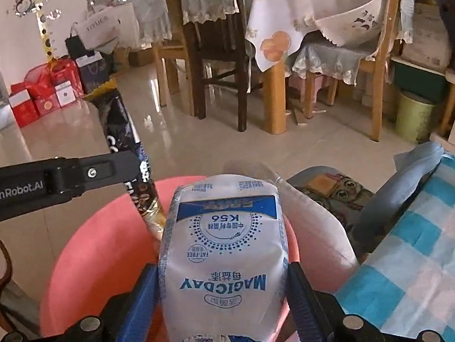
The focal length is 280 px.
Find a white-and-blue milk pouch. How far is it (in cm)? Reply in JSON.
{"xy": [224, 246], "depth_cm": 11.4}
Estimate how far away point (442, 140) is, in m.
1.022
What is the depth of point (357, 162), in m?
1.125
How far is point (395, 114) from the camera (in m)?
1.309
